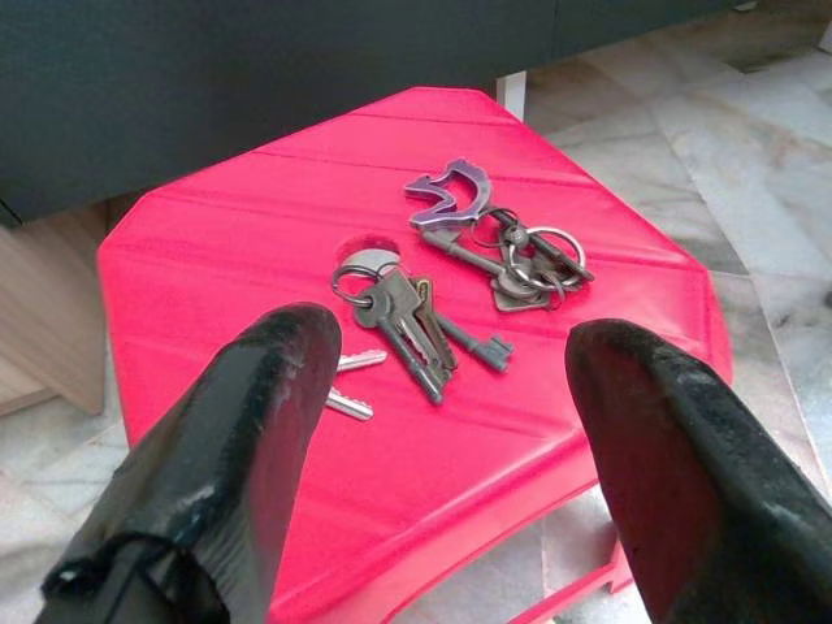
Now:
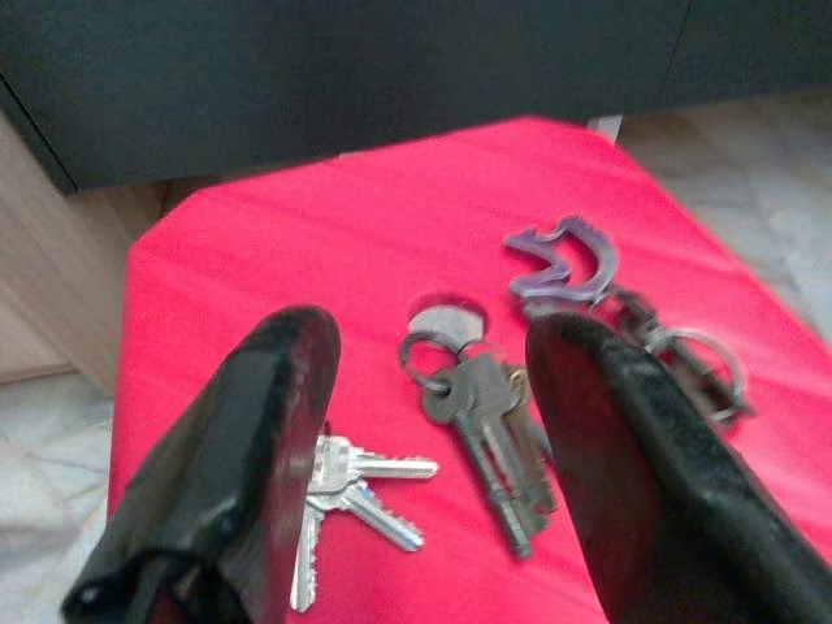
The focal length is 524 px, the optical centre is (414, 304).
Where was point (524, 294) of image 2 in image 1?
[421, 224]
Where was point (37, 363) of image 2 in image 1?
[16, 393]
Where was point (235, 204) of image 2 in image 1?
[181, 198]
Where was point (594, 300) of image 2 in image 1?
[474, 219]
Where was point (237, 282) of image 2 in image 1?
[195, 258]
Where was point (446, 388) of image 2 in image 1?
[369, 302]
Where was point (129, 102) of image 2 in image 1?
[57, 129]
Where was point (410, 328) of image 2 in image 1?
[338, 267]
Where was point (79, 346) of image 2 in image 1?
[55, 369]
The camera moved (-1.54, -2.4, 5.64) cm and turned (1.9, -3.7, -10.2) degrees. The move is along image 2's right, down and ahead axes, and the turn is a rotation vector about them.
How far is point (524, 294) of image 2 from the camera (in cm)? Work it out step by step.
Match in image 1: (421, 224)
Lens distortion: small
Corrected for the turn = (421, 224) rotated by (-1.9, 3.7, 10.2) degrees = (467, 247)
Disparity in x = 467 - 524 = -57 px
Pixels from centre = 467 - 414 = 53 px
Depth = (focal length * move right - pixels from centre * move ahead) / disparity = (524 * (-1.54) - 53 * 5.64) / (-57) = (-806.96 - 298.92) / (-57) = -1105.88 / (-57) = 19.4 cm
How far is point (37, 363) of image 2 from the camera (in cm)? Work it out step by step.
Match in image 1: (16, 393)
Lens distortion: small
Corrected for the turn = (16, 393) rotated by (-1.9, 3.7, 10.2) degrees = (55, 340)
Disparity in y = 340 - 363 = -23 px
Pixels from centre = 340 - 304 = 36 px
Depth = (focal length * move down - pixels from centre * move ahead) / disparity = (524 * (-2.4) - 36 * 5.64) / (-23) = (-1257.6 - 203.04) / (-23) = -1460.64 / (-23) = 63.5 cm
